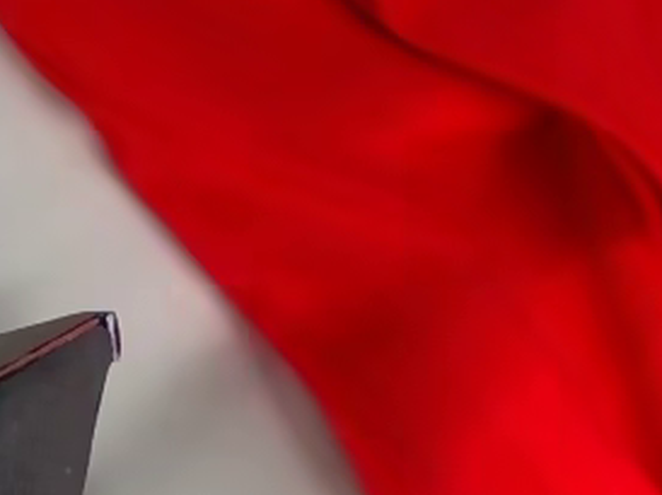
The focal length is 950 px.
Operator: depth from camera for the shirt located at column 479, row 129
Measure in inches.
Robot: 6.0in.
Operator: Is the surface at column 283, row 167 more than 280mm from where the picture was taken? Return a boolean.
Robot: False
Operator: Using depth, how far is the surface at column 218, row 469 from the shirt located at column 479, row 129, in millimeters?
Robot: 67mm.
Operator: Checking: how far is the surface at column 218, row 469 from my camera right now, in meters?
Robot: 0.130m.
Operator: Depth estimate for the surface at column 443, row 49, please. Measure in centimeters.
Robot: 14.9cm.
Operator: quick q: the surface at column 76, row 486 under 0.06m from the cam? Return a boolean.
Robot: False
